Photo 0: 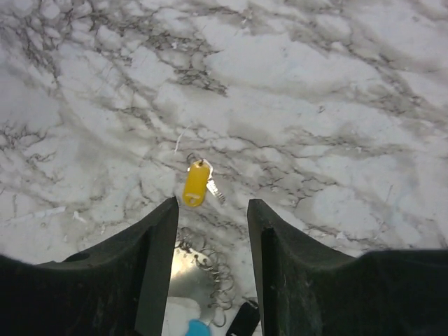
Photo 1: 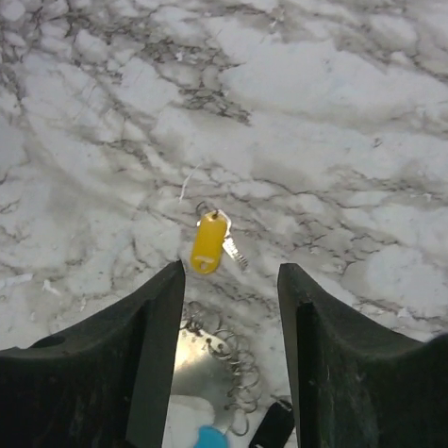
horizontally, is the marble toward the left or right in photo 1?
right
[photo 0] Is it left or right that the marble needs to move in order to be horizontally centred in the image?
left
